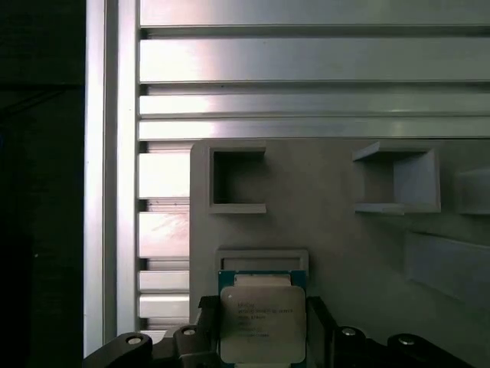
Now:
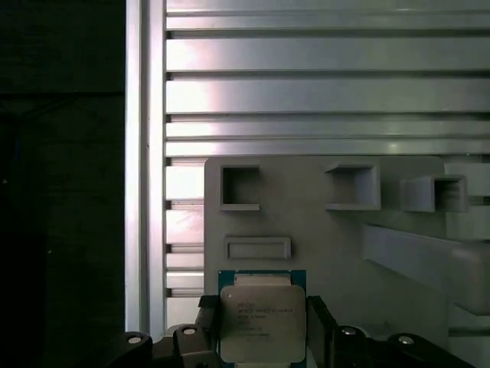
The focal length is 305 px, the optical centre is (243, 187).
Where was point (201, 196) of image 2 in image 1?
[187, 193]
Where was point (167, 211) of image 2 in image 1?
[140, 214]
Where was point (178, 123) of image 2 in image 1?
[156, 96]
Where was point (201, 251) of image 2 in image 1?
[186, 268]
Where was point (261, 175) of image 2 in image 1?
[267, 165]
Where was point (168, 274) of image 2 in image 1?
[141, 298]
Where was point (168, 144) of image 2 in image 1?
[142, 124]
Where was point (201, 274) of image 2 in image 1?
[186, 297]
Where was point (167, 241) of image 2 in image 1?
[140, 255]
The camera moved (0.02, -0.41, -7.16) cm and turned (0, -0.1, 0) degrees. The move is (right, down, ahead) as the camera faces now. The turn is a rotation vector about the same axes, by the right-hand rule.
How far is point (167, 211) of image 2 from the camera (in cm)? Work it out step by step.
In image 1: (140, 214)
Lens distortion: small
Without the rotation = (140, 214) rotated by (0, 0.1, 0) degrees = (141, 214)
Disparity in x = 141 - 167 = -26 px
Pixels from centre = 141 - 243 = -102 px
Depth = (focal length × move right - pixels from centre × move ahead) / disparity = (305 × 0.02 - (-102) × (-7.16)) / (-26) = (6.1 - 730.32) / (-26) = -724.22 / (-26) = 27.9 cm
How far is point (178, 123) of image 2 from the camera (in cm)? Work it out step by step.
In image 1: (156, 96)
Lens distortion: small
Without the rotation = (156, 96) rotated by (0, 0.1, 0) degrees = (157, 96)
Disparity in y = 96 - 123 = -27 px
Pixels from centre = 96 - 187 = -91 px
Depth = (focal length × move down - pixels from centre × move ahead) / disparity = (305 × (-0.41) - (-91) × (-7.16)) / (-27) = (-125.05 - 651.56) / (-27) = -776.61 / (-27) = 28.8 cm
